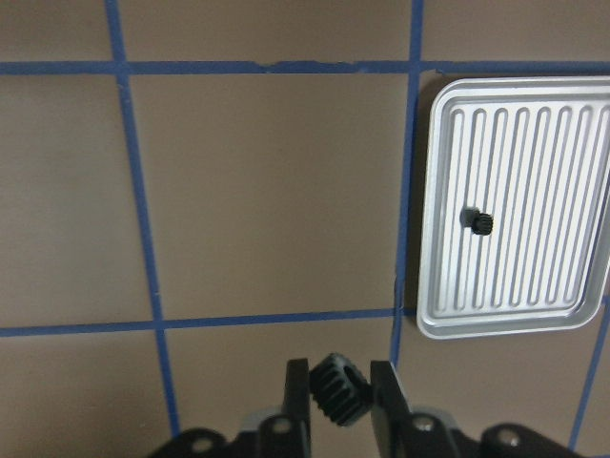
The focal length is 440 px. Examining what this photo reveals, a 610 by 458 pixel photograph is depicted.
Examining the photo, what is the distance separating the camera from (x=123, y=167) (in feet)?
1.25

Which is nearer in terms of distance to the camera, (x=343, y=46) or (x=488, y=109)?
(x=343, y=46)

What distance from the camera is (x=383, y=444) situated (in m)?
0.13

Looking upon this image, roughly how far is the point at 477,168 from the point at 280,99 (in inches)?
7.49

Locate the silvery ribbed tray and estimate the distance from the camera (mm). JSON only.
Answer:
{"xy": [534, 316], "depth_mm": 477}

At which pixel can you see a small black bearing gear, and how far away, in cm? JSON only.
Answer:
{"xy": [338, 389], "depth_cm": 14.6}

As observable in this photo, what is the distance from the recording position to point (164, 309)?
1.427ft

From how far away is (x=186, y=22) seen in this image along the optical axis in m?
0.34

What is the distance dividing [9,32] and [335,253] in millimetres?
323

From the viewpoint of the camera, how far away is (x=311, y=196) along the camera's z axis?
0.41 metres

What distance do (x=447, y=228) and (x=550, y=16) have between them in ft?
0.65

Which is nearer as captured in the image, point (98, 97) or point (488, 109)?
point (98, 97)

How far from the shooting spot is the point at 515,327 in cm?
47.4

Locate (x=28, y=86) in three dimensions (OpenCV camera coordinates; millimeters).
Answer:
(-222, -114, 351)

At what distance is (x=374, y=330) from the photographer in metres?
0.47

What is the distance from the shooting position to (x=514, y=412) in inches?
20.72

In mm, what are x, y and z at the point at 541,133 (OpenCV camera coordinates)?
(214, -87, 403)

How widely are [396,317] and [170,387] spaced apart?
0.25 meters

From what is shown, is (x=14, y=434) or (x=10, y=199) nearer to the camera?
(x=10, y=199)
